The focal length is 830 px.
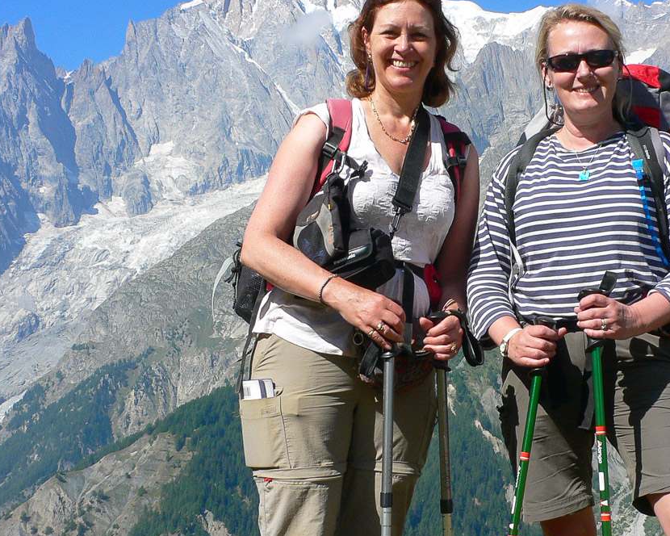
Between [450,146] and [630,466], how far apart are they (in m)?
2.30

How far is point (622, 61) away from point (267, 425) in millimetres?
3315

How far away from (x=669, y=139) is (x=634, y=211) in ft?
1.90

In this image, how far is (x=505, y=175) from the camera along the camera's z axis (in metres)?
5.58

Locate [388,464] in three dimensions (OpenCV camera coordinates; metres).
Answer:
(0.32, 1.17, 4.93)

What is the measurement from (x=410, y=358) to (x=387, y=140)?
4.51 feet

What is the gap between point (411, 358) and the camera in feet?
16.9

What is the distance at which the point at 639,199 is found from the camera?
16.8ft

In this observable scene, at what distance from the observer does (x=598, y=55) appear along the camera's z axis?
17.3 feet

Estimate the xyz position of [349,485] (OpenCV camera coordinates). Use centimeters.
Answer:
(9, 138, 524)

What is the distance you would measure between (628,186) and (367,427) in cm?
218

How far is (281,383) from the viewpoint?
497 centimetres

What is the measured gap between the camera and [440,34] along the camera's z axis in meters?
5.60

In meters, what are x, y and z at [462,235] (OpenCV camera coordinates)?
(0.88, -0.22, 5.75)

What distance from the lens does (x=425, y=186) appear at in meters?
5.28

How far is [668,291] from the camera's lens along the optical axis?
484cm

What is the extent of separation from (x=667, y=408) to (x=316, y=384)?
2044 millimetres

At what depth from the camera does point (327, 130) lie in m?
5.14
